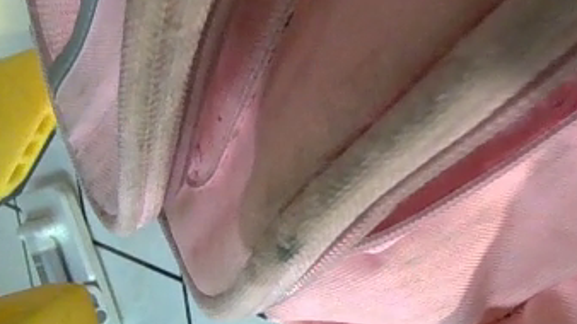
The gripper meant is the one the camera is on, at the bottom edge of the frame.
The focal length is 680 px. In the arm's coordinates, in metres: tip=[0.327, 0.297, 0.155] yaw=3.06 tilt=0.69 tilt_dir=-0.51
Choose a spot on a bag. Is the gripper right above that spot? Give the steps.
Bag: pixel (492, 84)
Spot straight below the gripper: (570, 184)
Offset right in the image ≈ 0.002 m
Offset up in the image ≈ 0.028 m
Image right, in the arm's axes = (cos(yaw), sin(yaw)) = (cos(3.06), sin(3.06)) = (-0.997, 0.082)
Image up, in the arm's axes = (-sin(yaw), cos(yaw)) = (-0.082, -0.997)
Move = offset right * image right + offset up * image up = 0.002 * (-0.997, 0.082) + 0.028 * (-0.082, -0.997) = (-0.004, -0.028) m
Goal = tip + move = (0.327, 0.297) + (-0.004, -0.028) = (0.323, 0.269) m
Distance to move = sqrt((-0.004)^2 + (-0.028)^2) = 0.028 m
Lined up (within 0.02 m)? 0.028 >= 0.02, so no
